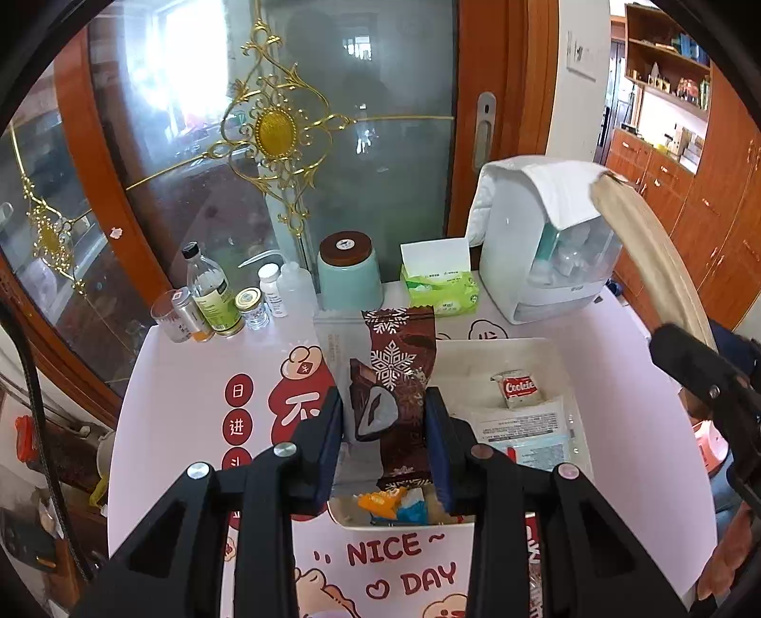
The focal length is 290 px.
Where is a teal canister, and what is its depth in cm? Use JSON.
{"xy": [347, 262], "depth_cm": 43.3}
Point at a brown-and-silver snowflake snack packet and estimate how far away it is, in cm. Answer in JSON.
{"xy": [379, 355], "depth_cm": 10.6}
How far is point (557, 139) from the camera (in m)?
0.390
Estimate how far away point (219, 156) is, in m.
0.351
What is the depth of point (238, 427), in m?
0.390
